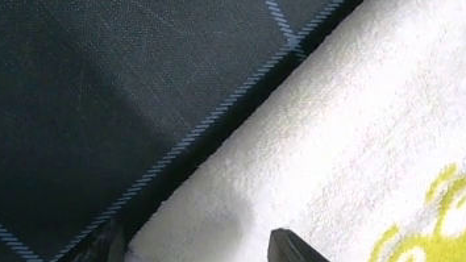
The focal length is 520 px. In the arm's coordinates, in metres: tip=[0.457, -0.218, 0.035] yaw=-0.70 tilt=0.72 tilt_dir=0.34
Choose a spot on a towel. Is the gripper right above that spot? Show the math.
Towel: at (416, 116)
Going straight down, the gripper lands at: (173, 215)
Offset right in the image: about 0.096 m
Offset up in the image: about 0.026 m
Image right, in the arm's axes = (cos(yaw), sin(yaw)) = (cos(-0.70), sin(-0.70)) = (0.765, -0.644)
Image up, in the arm's axes = (-sin(yaw), cos(yaw)) = (0.644, 0.765)
Move = offset right * image right + offset up * image up = 0.096 * (0.765, -0.644) + 0.026 * (0.644, 0.765) = (0.090, -0.042) m
Goal = tip + move = (0.457, -0.218) + (0.090, -0.042) = (0.547, -0.260) m
Distance to move = sqrt(0.090^2 + (-0.042)^2) = 0.099 m
Lined up (within 0.02 m)? 0.099 >= 0.02, so no
